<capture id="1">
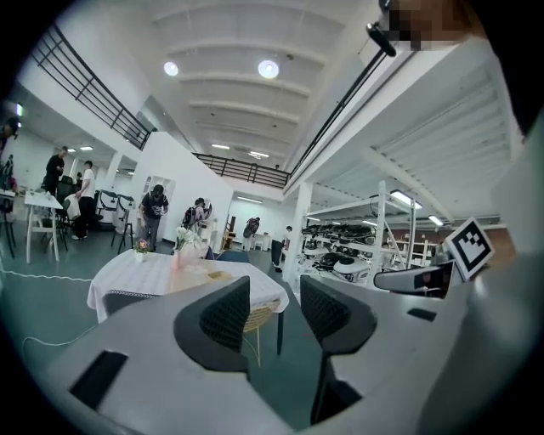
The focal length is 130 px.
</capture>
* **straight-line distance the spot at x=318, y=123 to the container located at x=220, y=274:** 5.48m
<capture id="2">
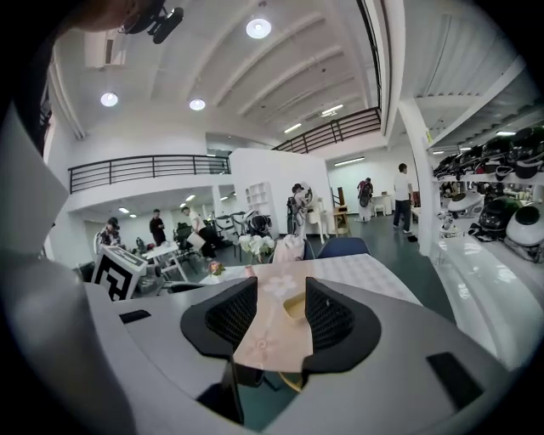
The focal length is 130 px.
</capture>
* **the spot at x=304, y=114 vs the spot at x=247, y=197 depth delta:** 1.68m
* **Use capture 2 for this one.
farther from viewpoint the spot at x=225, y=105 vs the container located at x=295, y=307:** the spot at x=225, y=105
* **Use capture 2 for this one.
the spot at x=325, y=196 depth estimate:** 3.13m
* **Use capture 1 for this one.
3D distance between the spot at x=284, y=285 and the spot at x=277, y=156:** 7.99m
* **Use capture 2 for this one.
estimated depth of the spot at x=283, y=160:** 3.65m
